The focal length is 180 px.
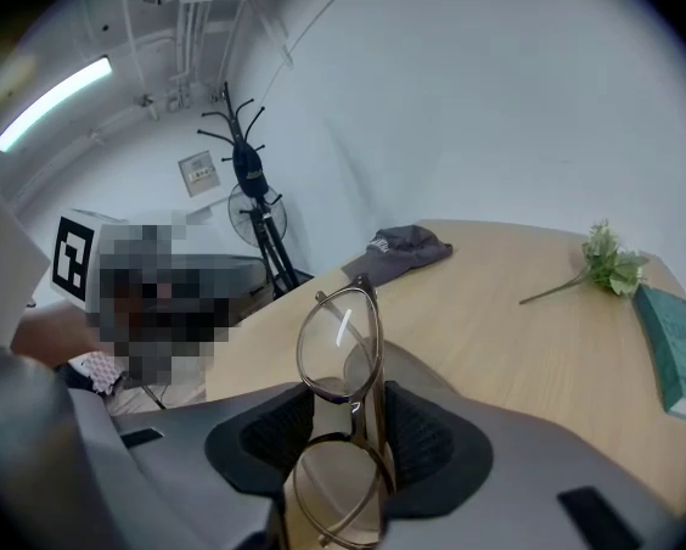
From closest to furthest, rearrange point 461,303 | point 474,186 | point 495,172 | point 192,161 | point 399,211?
point 461,303 → point 495,172 → point 474,186 → point 399,211 → point 192,161

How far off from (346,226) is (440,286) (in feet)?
4.142

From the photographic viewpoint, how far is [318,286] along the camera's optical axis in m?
0.538

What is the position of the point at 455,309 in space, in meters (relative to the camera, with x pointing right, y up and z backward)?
(0.202, -0.060, -0.296)

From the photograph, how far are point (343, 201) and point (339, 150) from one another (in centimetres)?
37.8

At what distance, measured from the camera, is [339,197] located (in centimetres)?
142.0

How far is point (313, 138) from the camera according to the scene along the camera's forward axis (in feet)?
4.317

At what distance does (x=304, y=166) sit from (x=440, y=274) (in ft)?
5.449

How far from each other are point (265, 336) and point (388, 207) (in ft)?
3.307

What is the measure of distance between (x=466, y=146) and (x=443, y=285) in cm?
68.2

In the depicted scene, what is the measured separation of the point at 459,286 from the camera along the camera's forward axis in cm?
34.6

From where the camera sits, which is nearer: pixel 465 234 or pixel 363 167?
pixel 465 234

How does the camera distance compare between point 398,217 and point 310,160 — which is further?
point 310,160

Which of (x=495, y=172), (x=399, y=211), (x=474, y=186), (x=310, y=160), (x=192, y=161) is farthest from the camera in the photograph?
(x=192, y=161)

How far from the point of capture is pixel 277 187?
224.7 centimetres

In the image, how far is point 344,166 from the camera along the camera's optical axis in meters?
1.217

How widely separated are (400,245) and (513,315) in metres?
0.305

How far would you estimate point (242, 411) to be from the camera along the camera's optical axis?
0.058 m

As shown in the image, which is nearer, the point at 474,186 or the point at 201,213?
the point at 474,186

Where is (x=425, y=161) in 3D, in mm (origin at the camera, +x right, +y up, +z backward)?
(392, 558, -784)

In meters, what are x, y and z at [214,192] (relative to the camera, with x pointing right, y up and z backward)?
(-2.114, 1.395, -2.609)

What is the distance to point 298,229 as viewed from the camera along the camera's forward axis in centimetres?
233.0

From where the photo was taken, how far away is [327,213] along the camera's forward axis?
5.419 feet
